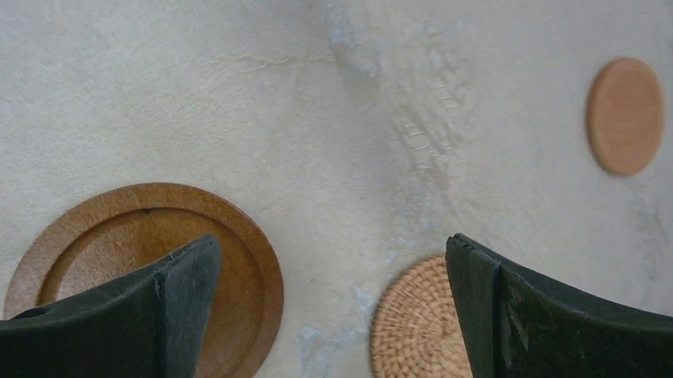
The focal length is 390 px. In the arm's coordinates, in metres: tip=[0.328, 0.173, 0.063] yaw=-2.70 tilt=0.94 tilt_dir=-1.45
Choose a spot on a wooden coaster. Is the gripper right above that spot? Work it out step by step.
Wooden coaster: pixel (626, 100)
Going straight down, the gripper lands at: (292, 229)
Offset right in the picture ≈ 0.265 m
Offset up in the picture ≈ 0.088 m
Picture right, in the arm's axes = (cos(yaw), sin(yaw)) = (cos(-2.70), sin(-2.70)) = (-0.904, -0.427)
Picture up, in the arm's axes = (-sin(yaw), cos(yaw)) = (0.427, -0.904)
Move = offset right × picture right + offset up × picture up = 0.265 × (-0.904, -0.427) + 0.088 × (0.427, -0.904) = (-0.202, -0.193) m
New position = tip + move = (0.328, 0.173) + (-0.202, -0.193) = (0.126, -0.020) m
Length of the move = √((-0.202)² + (-0.193)²) = 0.279 m
Lined up (within 0.02 m)? 0.279 ≥ 0.02, so no
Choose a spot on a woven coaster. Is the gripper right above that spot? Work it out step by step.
Woven coaster: pixel (419, 358)
Going straight down, the gripper lands at: (292, 229)
Offset right in the picture ≈ 0.079 m
Offset up in the picture ≈ -0.081 m
Picture right, in the arm's axes = (cos(yaw), sin(yaw)) = (cos(-2.70), sin(-2.70)) = (-0.904, -0.427)
Picture up, in the arm's axes = (-sin(yaw), cos(yaw)) = (0.427, -0.904)
Move = offset right × picture right + offset up × picture up = 0.079 × (-0.904, -0.427) + (-0.081) × (0.427, -0.904) = (-0.106, 0.039) m
New position = tip + move = (0.328, 0.173) + (-0.106, 0.039) = (0.222, 0.212) m
Length of the move = √((-0.106)² + 0.039²) = 0.113 m
Lined up (within 0.02 m)? 0.113 ≥ 0.02, so no
